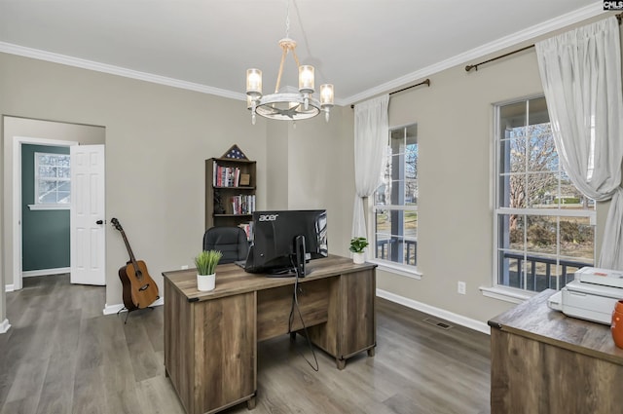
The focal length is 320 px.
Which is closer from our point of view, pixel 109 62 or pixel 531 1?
pixel 531 1

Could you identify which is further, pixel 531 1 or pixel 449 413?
pixel 531 1

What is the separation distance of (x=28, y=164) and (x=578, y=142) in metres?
7.08

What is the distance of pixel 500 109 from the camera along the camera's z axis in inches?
123

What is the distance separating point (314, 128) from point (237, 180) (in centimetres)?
133

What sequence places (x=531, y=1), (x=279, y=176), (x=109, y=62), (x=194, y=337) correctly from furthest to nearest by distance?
(x=279, y=176)
(x=109, y=62)
(x=531, y=1)
(x=194, y=337)

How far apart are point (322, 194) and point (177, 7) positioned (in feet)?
9.31

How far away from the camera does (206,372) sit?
181 centimetres

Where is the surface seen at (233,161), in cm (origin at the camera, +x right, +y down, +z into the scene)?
(-103, -60, 421)

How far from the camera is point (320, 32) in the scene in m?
2.84

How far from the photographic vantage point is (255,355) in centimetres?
200

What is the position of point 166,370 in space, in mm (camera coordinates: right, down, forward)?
(-1049, 1187, 2326)

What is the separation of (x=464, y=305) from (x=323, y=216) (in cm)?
193

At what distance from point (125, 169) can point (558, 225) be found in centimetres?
443

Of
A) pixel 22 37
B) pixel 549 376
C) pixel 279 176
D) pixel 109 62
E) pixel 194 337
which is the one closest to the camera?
pixel 549 376

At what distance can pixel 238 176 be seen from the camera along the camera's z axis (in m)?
4.26

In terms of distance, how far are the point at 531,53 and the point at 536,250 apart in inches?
69.0

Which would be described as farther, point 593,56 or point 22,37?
point 22,37

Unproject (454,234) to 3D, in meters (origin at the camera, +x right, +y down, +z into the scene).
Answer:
(1.52, 0.29, 3.41)

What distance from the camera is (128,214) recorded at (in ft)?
12.1

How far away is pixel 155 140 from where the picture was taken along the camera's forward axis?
385 cm

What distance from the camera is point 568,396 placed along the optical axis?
129cm

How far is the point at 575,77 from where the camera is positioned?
8.13ft
